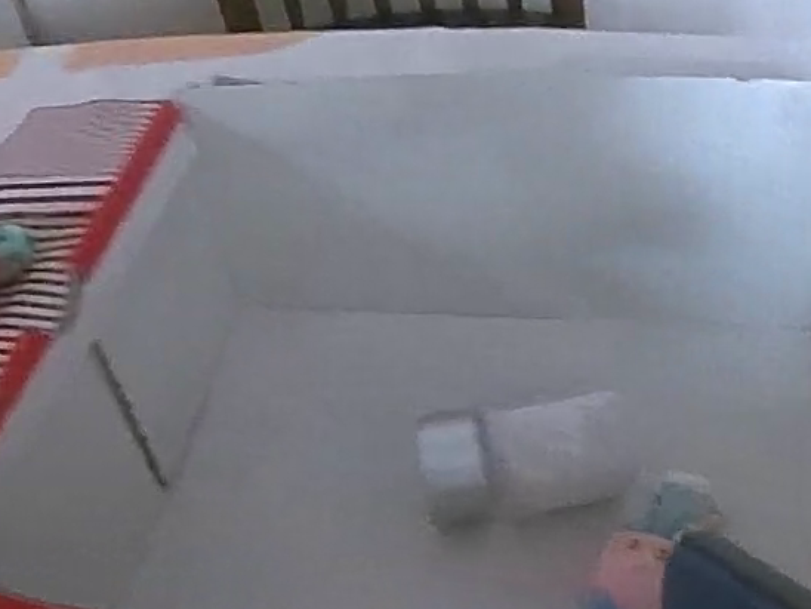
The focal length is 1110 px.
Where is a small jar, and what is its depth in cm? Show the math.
Position in the image: (530, 461)
Endpoints: (421, 475), (631, 442)
Apparent span = √((631 − 421)² + (475 − 442)²) = 213 px
Real span ≈ 6.7 cm
Depth = focal length × real span ÷ apparent span = 1110 × 6.7 ÷ 213 = 34.9 cm
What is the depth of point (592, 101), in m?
0.362
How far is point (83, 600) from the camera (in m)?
0.348
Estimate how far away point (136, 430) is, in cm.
38.1
